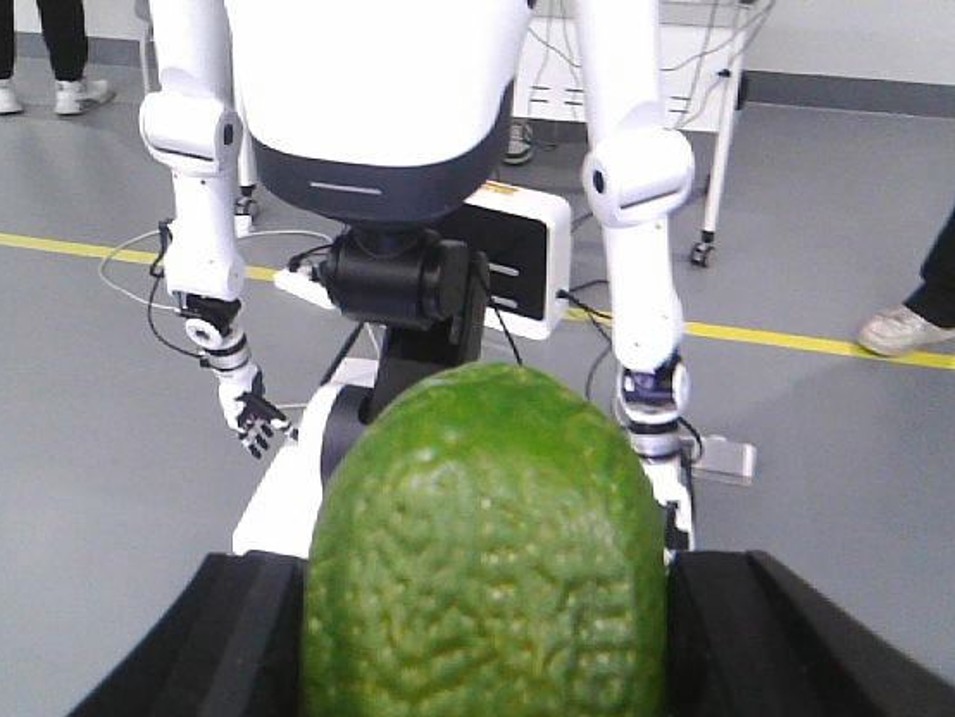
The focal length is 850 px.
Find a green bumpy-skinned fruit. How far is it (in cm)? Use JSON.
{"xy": [483, 619], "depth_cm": 10.0}
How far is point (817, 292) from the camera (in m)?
2.321
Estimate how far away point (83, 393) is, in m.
1.972
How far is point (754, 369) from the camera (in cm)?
204.1
